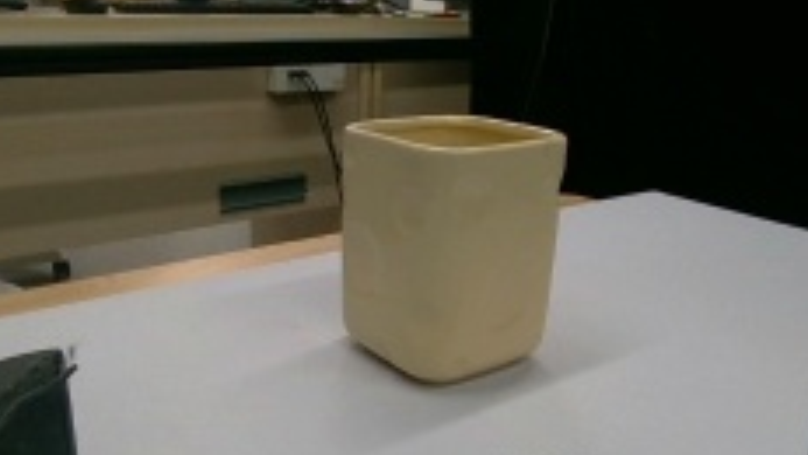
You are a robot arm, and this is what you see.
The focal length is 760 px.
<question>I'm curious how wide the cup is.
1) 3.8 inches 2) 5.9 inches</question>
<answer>1</answer>
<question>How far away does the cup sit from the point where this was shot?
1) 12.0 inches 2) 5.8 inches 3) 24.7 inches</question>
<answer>1</answer>
